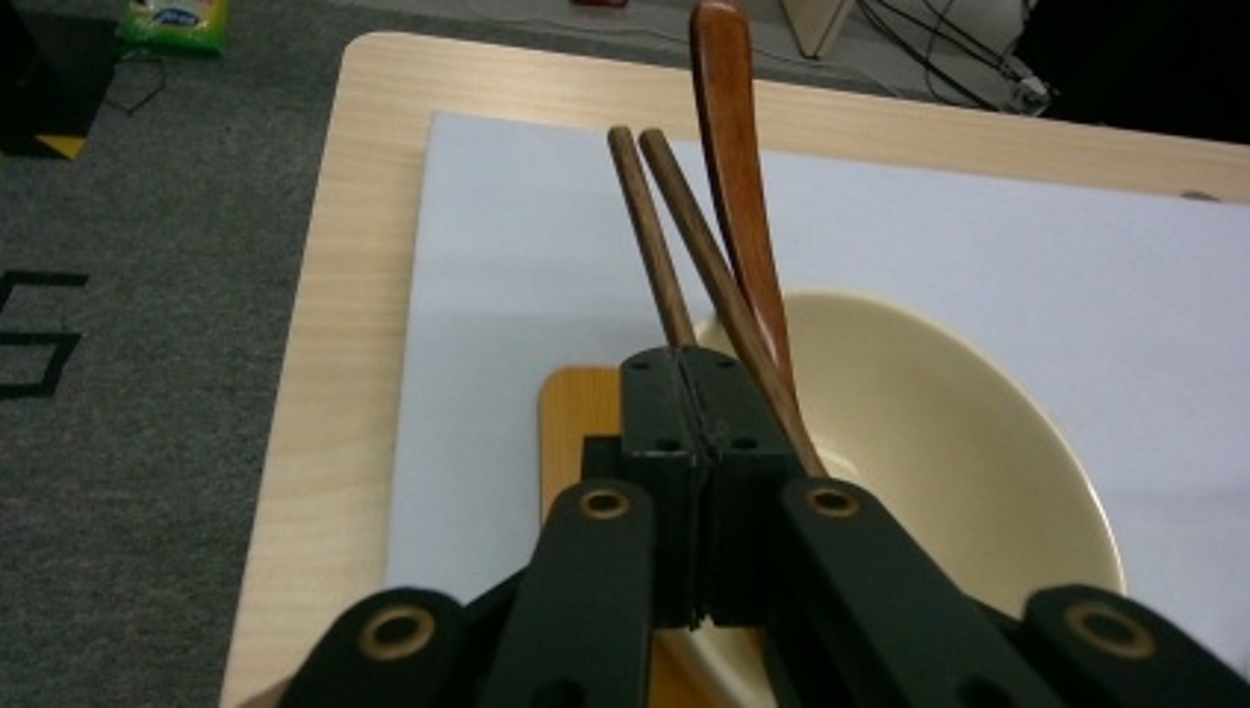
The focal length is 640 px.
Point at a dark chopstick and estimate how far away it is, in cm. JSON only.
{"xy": [735, 317], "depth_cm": 15.9}
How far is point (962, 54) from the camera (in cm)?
189.1
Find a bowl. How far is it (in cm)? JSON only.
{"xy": [930, 432], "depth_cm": 19.4}
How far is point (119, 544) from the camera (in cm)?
73.5
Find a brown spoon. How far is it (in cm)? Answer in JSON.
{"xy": [744, 190], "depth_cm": 16.5}
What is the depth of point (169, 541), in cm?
74.9
